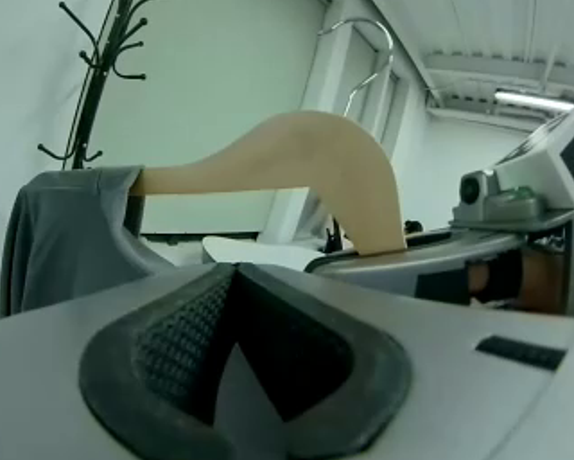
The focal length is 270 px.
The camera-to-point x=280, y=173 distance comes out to 0.15 m.
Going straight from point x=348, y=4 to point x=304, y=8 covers 0.47 m.
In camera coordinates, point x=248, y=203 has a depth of 2.05 m.
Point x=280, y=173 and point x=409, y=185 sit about 4.95 m from each other.
